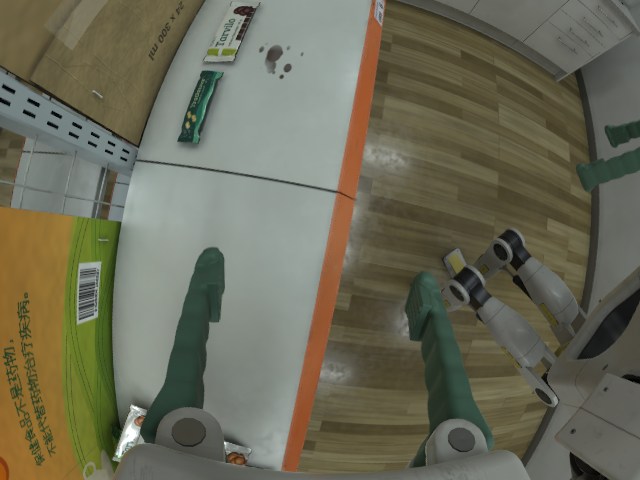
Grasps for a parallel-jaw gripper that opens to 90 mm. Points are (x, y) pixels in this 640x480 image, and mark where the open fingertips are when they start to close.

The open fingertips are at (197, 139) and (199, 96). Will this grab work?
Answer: No

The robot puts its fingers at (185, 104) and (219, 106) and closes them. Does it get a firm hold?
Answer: Yes

